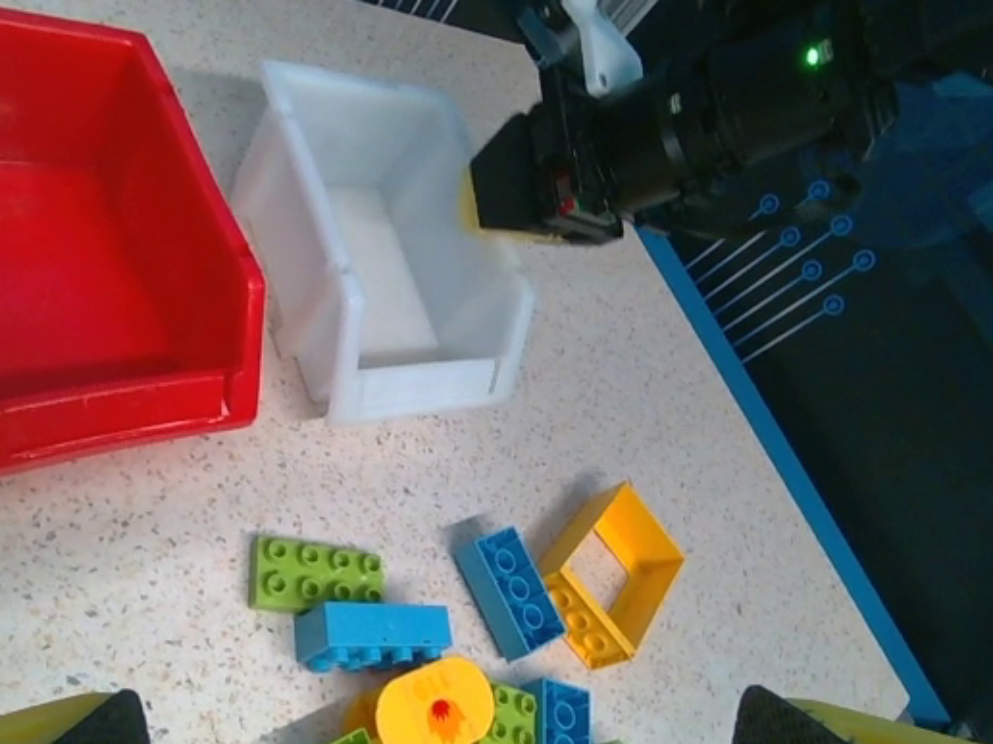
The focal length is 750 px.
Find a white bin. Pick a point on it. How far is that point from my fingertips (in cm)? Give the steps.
Where the fingertips would meet: pixel (443, 735), depth ~ 9.3 cm
White bin: pixel (397, 385), depth ~ 38.6 cm
Ahead = object depth - fingertip depth = 38.6 - 9.3 = 29.3 cm
Right of the fingertips ~ -1.9 cm
Down from the fingertips ~ -7.3 cm
Total distance = sqrt(ahead**2 + right**2 + down**2) = sqrt(29.3**2 + (-1.9)**2 + (-7.3)**2) = 30.3 cm
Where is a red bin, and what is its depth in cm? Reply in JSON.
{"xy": [231, 289], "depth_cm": 31.6}
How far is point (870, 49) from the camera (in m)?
0.263
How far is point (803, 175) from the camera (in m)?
0.651
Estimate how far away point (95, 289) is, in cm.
35.3
